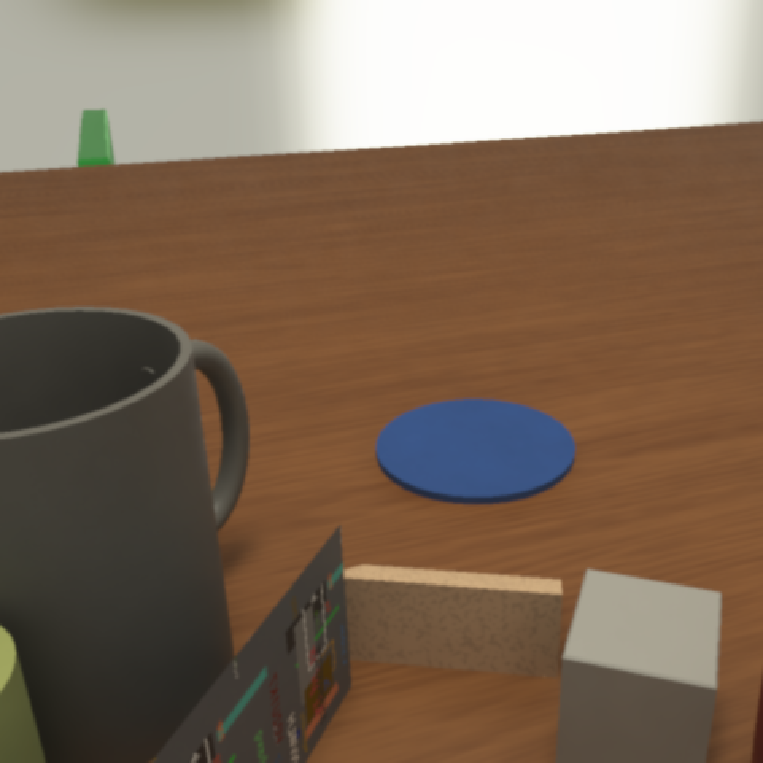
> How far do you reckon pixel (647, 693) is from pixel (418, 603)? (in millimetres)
79
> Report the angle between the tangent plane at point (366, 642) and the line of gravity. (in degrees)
0
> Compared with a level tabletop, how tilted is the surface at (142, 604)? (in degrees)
90
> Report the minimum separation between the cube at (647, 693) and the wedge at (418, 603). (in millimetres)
6
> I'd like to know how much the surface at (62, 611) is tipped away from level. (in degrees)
90
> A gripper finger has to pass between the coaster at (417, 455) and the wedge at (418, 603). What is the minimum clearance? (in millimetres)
47
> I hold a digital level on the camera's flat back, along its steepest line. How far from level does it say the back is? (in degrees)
65
